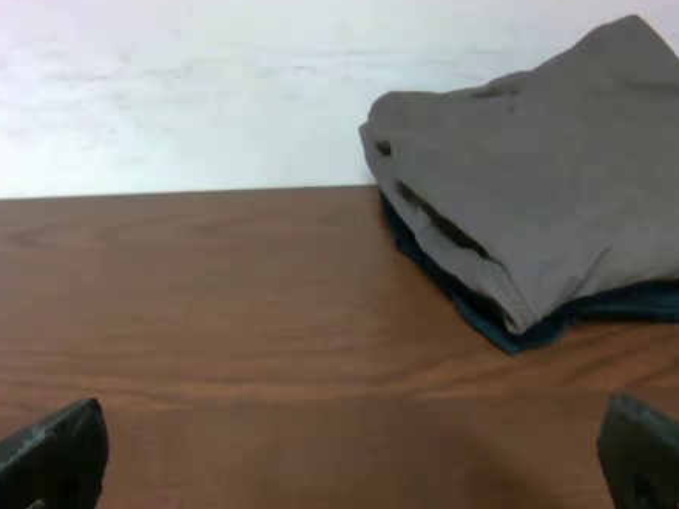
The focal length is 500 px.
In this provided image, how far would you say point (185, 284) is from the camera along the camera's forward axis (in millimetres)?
447

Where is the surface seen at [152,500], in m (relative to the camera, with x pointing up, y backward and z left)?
(-0.133, -0.270, 0.101)

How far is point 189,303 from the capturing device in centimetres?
42.4

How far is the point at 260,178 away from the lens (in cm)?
62.0

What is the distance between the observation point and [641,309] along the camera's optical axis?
36.1 cm

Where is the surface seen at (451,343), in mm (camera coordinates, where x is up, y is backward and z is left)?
(-66, -370, -83)

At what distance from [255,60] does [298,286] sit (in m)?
0.270

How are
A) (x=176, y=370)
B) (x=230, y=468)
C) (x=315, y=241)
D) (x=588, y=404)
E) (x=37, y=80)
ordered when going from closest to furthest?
(x=230, y=468)
(x=588, y=404)
(x=176, y=370)
(x=315, y=241)
(x=37, y=80)

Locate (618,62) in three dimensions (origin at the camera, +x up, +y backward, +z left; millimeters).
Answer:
(168, -430, -244)

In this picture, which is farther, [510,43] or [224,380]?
[510,43]

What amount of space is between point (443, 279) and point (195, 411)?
22.2 centimetres

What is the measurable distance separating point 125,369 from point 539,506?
28.0 cm

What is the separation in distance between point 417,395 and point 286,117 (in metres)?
0.375

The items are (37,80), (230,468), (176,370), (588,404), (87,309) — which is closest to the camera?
(230,468)

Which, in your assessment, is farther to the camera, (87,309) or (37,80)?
(37,80)

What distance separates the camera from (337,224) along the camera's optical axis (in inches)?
21.15

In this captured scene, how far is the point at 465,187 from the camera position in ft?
1.169

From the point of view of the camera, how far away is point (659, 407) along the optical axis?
1.018 ft

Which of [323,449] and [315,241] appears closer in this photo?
[323,449]

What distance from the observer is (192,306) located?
42.0cm

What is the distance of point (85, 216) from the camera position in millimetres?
573

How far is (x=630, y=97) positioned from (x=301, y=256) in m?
0.317

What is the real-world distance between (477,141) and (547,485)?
253 mm
